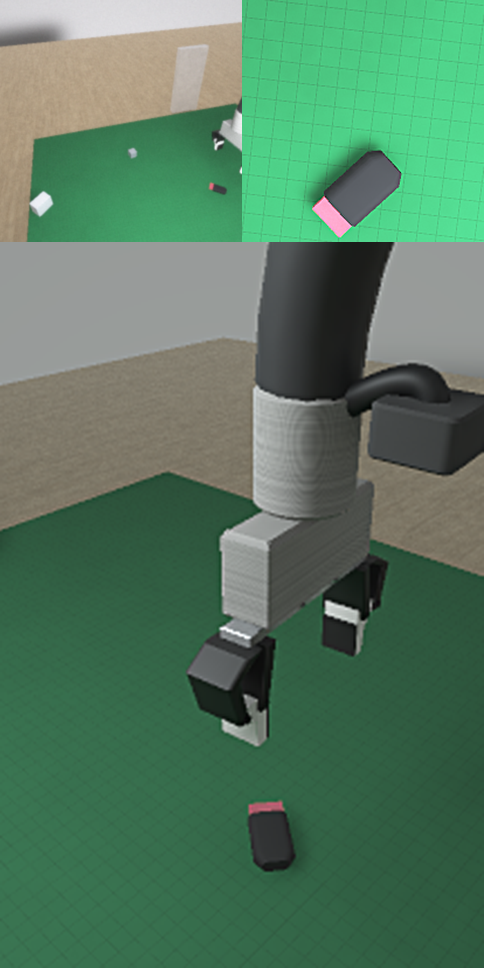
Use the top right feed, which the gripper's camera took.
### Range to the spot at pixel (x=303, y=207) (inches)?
Its depth is about 10.9 inches.

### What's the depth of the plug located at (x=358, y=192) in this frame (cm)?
Around 26.5 centimetres.

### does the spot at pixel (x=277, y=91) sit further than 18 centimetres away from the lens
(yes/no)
yes

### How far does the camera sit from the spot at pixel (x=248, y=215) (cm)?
Looks like 27.7 centimetres.

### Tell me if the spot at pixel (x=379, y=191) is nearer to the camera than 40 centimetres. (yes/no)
yes

